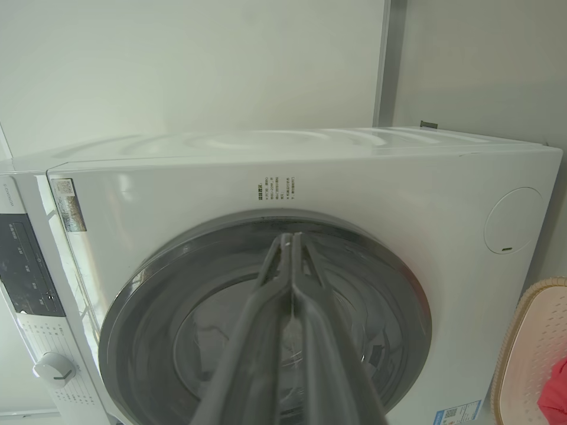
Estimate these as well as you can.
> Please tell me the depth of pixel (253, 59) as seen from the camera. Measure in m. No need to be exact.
0.85m
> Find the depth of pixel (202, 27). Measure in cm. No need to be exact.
82cm
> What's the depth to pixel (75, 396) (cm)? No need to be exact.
51cm
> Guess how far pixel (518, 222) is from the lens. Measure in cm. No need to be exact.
42cm
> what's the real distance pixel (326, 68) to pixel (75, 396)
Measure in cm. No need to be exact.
97cm
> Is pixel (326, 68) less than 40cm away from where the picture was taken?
no
